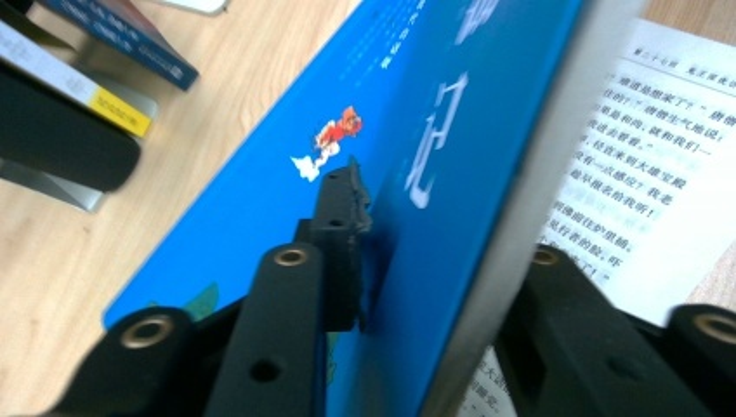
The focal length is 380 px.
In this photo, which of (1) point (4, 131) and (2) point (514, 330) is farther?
(1) point (4, 131)

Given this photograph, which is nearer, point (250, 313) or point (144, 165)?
point (250, 313)

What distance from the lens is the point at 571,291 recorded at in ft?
0.215

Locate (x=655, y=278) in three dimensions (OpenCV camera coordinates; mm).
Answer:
(102, 25, 133)

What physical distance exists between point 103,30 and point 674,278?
0.282 m

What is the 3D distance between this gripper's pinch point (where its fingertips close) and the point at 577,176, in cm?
8.6

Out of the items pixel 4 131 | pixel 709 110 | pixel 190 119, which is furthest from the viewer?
pixel 190 119

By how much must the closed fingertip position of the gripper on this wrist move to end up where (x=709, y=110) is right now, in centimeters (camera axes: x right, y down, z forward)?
(12.0, -4.0, 3.1)

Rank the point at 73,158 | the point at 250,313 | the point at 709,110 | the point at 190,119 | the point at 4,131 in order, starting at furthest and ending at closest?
the point at 190,119, the point at 73,158, the point at 4,131, the point at 709,110, the point at 250,313

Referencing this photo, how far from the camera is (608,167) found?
0.488 ft

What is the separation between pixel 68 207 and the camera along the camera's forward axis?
254 millimetres

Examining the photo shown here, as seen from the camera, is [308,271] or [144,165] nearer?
[308,271]

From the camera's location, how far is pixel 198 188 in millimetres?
219

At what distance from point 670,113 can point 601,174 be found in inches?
1.39

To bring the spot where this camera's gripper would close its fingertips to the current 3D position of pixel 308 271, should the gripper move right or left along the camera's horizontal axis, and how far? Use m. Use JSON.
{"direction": "left", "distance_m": 0.021}

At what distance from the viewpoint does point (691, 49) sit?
15.1cm

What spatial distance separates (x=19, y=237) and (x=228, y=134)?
17.7 centimetres

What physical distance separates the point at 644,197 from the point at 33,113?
282 millimetres

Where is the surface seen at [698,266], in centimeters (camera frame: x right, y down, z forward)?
(11.5, 2.0, 13.0)

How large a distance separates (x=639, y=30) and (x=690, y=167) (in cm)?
6.5

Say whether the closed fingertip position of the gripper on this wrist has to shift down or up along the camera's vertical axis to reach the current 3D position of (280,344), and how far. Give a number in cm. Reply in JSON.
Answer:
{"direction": "down", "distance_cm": 1.8}

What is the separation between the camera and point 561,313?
0.196ft

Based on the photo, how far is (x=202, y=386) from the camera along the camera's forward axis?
2.48 inches

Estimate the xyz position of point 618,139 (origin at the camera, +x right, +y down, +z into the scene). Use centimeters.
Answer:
(10.1, -2.8, 15.0)

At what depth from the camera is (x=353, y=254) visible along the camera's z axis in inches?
3.30

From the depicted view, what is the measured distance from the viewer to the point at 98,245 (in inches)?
9.19

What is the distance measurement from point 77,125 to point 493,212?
240mm
